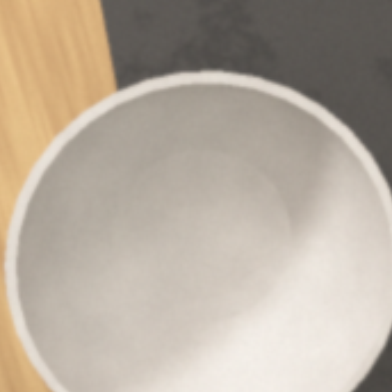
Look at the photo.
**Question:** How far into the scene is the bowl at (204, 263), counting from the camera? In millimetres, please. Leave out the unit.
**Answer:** 242

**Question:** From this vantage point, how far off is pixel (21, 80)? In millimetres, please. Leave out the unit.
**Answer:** 235

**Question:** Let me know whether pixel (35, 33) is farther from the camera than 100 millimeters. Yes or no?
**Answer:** yes

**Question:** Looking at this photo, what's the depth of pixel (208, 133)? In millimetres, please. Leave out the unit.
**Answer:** 228

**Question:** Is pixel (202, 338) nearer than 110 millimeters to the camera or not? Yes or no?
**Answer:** no

